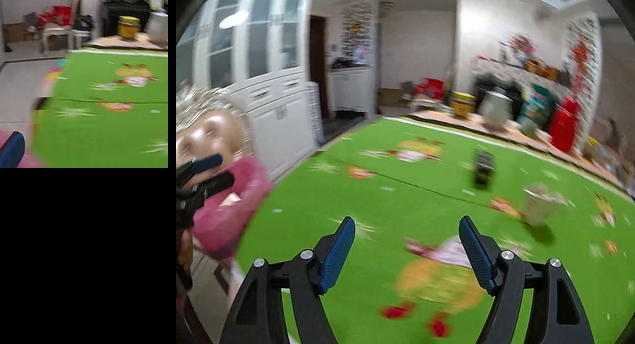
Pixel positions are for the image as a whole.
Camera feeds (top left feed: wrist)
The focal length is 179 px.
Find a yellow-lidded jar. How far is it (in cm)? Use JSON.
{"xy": [128, 26], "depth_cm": 79.9}
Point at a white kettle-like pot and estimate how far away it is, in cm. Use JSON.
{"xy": [159, 29], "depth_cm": 75.5}
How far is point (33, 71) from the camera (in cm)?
232.6
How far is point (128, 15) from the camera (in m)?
2.22
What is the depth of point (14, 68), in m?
2.40
